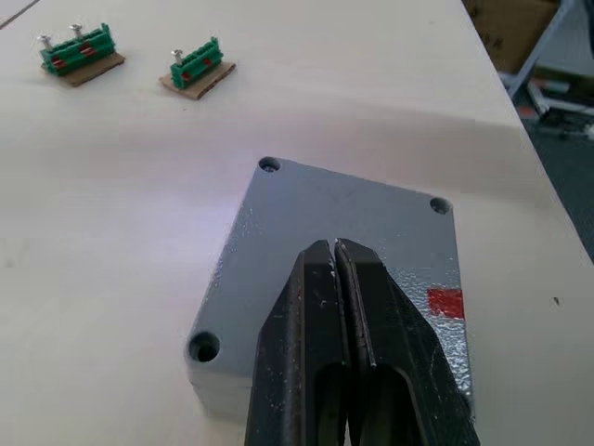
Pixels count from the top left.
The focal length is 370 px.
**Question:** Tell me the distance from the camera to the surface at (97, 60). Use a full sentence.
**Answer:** From the lens, the surface at (97, 60) is about 9.4 inches away.

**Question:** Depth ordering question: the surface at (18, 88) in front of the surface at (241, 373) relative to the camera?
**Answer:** no

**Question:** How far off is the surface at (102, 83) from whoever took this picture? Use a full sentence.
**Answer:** The camera is separated from the surface at (102, 83) by 9.4 inches.

